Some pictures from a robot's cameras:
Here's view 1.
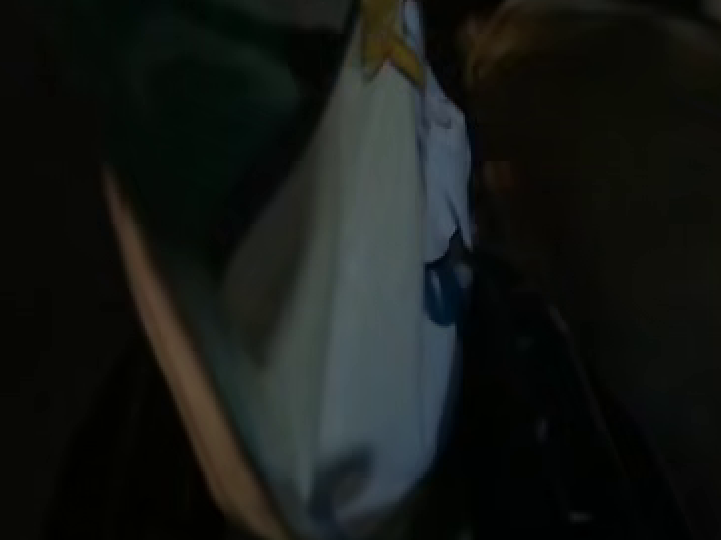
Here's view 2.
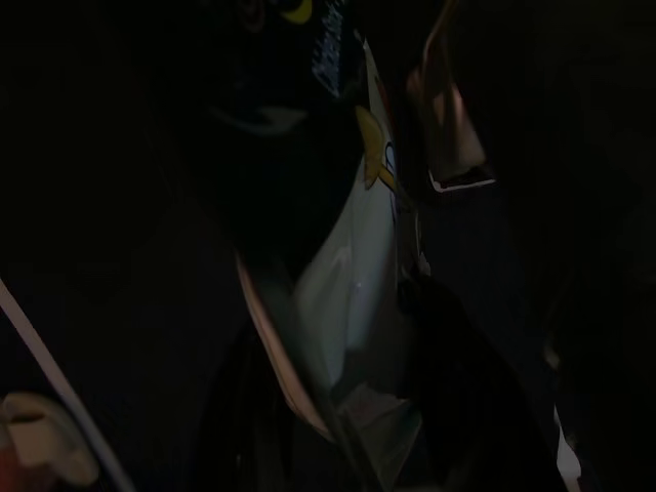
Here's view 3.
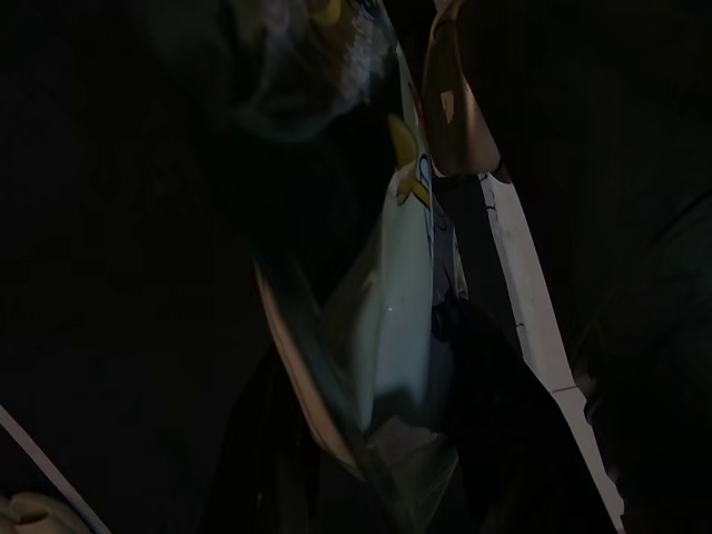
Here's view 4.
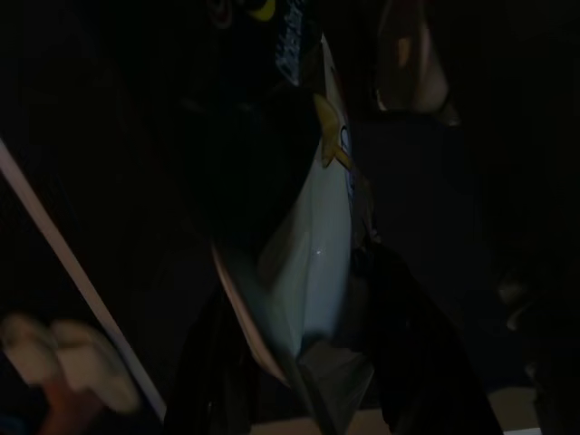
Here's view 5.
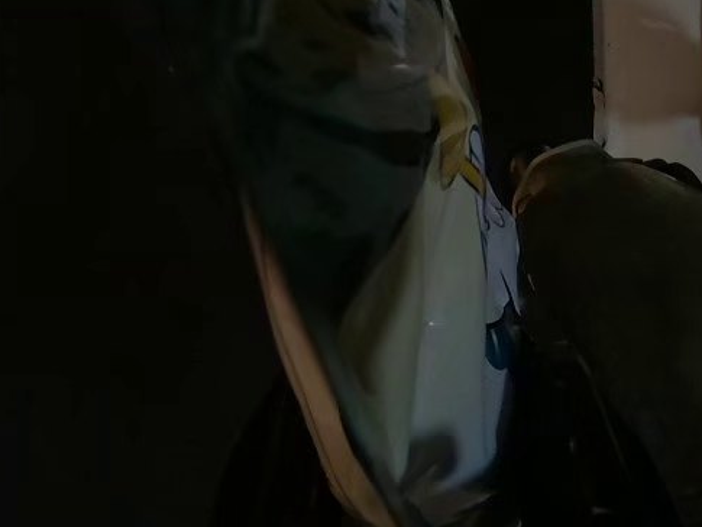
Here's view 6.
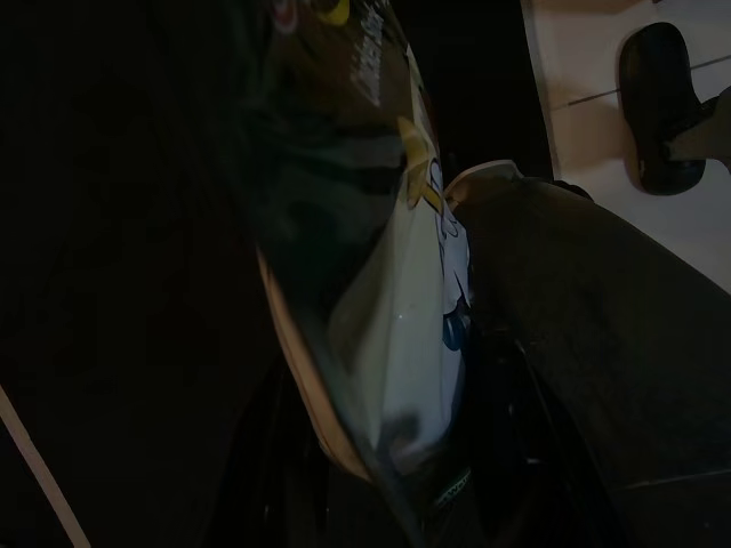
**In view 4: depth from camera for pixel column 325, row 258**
69 mm

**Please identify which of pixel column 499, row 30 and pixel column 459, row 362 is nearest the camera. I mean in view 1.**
Pixel column 459, row 362

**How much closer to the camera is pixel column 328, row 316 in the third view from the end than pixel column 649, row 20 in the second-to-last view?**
444 mm

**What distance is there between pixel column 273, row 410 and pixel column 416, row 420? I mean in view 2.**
29 mm

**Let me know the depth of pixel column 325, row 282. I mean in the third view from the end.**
69 mm

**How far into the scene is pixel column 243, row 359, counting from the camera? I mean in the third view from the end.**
71 mm

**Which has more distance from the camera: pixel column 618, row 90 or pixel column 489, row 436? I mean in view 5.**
Pixel column 618, row 90

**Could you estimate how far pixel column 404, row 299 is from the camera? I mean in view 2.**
83 mm

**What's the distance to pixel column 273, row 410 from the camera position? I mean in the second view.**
71 mm

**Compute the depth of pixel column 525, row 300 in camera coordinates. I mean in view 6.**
133 mm

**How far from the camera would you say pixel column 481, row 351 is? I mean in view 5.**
77 mm

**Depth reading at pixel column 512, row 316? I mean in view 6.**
126 mm

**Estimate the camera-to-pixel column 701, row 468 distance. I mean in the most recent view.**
90 mm

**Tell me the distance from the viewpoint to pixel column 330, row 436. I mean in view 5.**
67 mm

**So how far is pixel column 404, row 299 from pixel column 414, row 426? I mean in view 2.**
25 mm

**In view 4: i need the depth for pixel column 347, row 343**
75 mm

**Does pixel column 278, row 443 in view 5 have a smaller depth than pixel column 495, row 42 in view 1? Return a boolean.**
True

